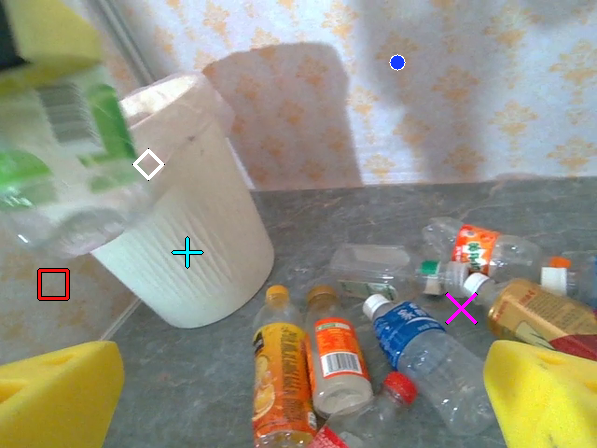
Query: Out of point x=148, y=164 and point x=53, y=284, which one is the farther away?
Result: Point x=53, y=284
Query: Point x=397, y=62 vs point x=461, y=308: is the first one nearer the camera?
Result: No
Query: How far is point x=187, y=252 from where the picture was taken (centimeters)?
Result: 47.2 centimeters
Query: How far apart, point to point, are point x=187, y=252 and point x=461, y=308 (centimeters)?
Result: 34.2 centimeters
